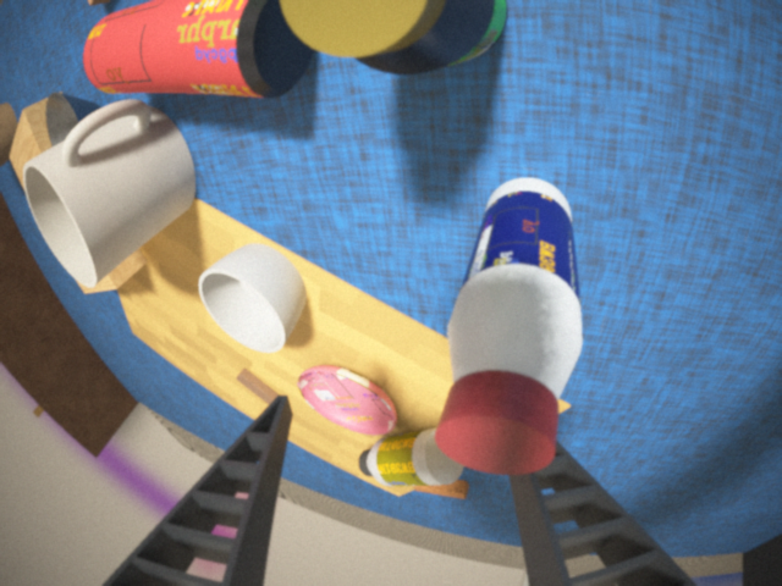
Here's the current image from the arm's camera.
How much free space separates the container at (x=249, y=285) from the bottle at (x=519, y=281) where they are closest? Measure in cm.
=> 12.6cm.
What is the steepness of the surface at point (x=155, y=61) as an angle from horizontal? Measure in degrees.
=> 10°.
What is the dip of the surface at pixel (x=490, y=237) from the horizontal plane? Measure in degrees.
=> 90°.
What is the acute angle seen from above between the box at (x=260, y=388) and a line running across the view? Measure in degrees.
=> 38°.
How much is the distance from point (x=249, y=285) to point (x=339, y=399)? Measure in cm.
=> 16.6cm.
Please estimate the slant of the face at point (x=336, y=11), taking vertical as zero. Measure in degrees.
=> 90°.
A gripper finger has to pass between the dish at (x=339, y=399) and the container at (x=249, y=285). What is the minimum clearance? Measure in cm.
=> 4.5cm.
